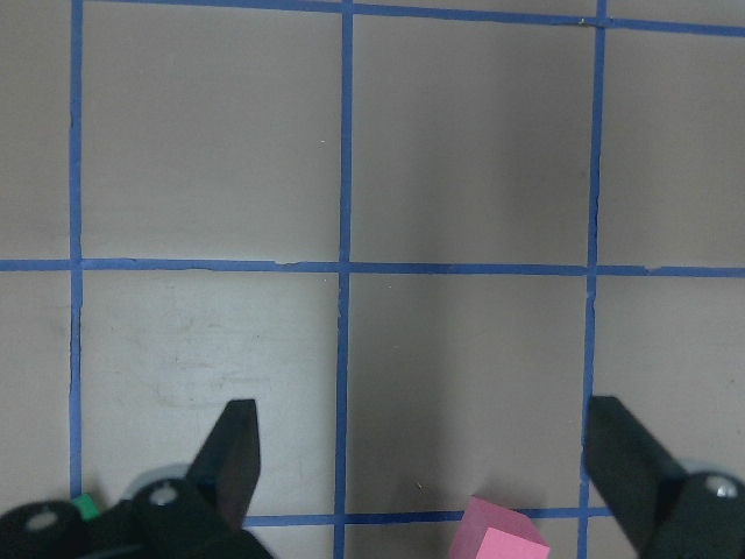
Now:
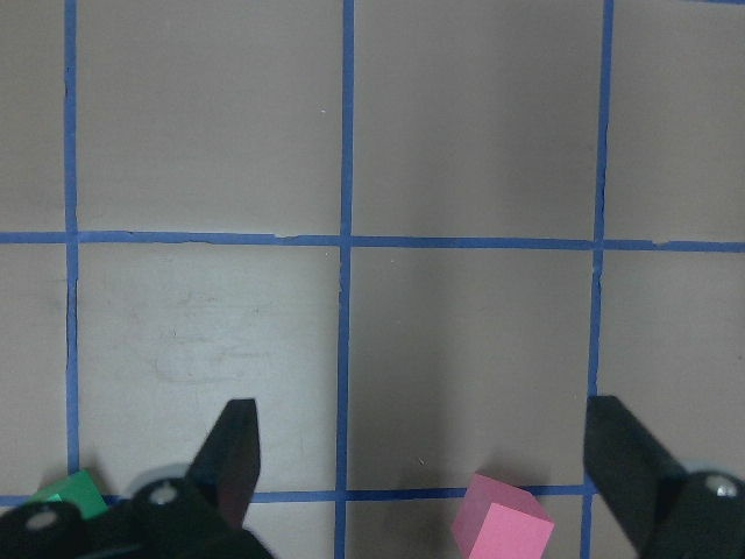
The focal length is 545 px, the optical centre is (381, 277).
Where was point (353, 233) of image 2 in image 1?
[351, 260]
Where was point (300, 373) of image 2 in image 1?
[300, 397]
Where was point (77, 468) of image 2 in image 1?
[79, 493]
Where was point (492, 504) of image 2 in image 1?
[489, 528]
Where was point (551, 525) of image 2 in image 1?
[547, 549]
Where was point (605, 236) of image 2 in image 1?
[599, 263]
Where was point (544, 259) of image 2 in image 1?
[539, 284]
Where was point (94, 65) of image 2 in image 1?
[100, 98]
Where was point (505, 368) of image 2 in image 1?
[502, 392]
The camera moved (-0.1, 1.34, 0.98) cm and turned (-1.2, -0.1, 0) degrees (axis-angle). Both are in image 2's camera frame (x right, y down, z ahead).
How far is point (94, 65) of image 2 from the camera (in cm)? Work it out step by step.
Match in image 1: (100, 98)
Lens distortion: small
With the camera's turn undone = (100, 98) rotated by (1.2, 0.1, 0) degrees = (99, 85)
Shift in y = 85 - 65 = 20 px
Pixels from centre = 85 - 277 = -192 px
Depth = (focal length · move down - pixels from centre · move ahead) / shift = (545 · 1.34 - (-192) · 0.98) / 20 = (730.3 - (-188.16)) / 20 = 918.46 / 20 = 45.9 cm
